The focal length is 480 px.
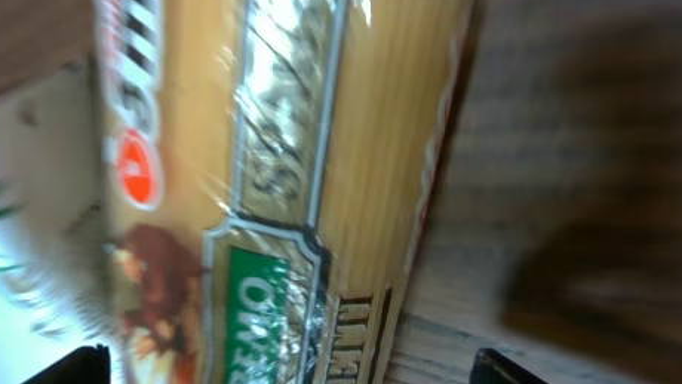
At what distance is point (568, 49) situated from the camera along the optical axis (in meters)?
0.095

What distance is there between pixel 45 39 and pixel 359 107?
0.461 ft

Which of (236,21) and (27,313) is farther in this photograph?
(27,313)

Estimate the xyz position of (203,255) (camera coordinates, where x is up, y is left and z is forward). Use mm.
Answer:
(-14, 30, 101)

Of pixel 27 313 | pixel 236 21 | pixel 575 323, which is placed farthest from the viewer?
pixel 27 313

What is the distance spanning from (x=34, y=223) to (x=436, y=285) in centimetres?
10.4

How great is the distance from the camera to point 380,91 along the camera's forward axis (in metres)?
0.087

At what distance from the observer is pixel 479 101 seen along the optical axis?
0.104 m

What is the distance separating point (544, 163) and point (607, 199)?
0.013m

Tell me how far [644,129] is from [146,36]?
0.095m

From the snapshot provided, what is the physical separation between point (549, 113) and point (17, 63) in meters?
0.186

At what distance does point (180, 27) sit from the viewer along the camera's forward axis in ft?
0.289

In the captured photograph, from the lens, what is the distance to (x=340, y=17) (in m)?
0.081

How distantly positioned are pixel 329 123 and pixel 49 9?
13.5 centimetres

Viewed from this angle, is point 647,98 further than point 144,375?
No

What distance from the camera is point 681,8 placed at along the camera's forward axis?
0.087 meters

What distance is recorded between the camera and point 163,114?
9.6 centimetres

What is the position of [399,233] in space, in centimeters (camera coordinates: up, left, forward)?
(-0.9, -1.2, 10.1)

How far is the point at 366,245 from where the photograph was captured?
0.320 feet

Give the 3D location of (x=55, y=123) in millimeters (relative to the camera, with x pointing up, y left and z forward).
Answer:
(19, 79, 126)

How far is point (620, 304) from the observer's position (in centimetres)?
10.0

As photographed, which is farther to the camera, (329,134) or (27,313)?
(27,313)

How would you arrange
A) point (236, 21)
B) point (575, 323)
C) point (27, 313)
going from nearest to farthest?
point (236, 21)
point (575, 323)
point (27, 313)
